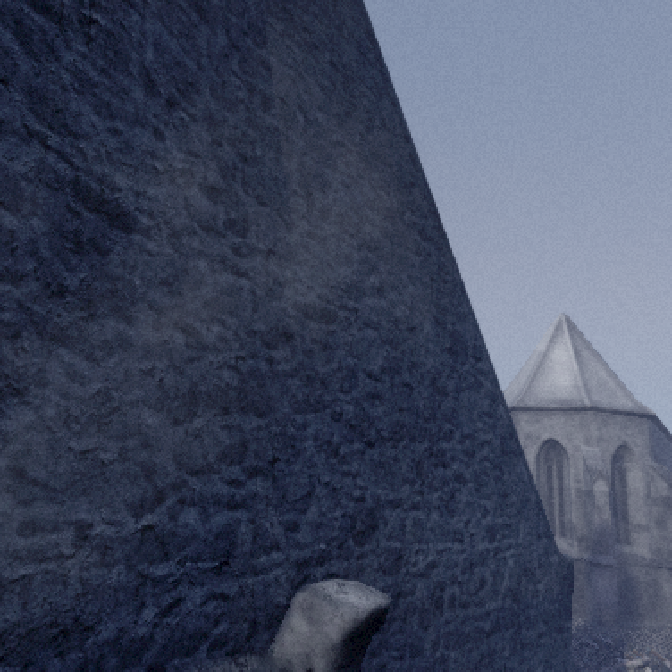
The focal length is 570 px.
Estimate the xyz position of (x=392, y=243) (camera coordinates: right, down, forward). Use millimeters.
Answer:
(504, -845, 5079)

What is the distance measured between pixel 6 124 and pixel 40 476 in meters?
1.48

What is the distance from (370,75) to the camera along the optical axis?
5.02 m

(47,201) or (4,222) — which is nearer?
(4,222)

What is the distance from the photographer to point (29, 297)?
240cm

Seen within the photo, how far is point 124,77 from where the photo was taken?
2.84 metres

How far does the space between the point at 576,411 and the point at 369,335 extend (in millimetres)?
20219

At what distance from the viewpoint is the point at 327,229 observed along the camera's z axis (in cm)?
433

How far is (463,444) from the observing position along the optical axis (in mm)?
5863

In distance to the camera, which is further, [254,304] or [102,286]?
[254,304]

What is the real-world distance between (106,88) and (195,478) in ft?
6.88

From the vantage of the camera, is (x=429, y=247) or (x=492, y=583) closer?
(x=429, y=247)

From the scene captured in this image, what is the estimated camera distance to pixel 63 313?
8.33 feet

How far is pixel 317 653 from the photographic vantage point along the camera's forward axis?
3597mm

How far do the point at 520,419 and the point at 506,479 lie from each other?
58.4ft

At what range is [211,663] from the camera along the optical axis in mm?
3231

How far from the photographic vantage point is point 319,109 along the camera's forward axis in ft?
14.3

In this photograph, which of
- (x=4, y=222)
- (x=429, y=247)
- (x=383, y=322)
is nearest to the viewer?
(x=4, y=222)

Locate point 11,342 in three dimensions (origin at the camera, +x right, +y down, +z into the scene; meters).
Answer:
(-1.33, 0.02, 2.34)

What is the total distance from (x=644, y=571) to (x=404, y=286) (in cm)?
2108

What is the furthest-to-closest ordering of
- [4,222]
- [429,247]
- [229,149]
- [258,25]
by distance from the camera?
[429,247] > [258,25] > [229,149] > [4,222]

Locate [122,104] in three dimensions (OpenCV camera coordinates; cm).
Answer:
(-110, -120, 283)

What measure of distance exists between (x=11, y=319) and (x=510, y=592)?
5.91 meters
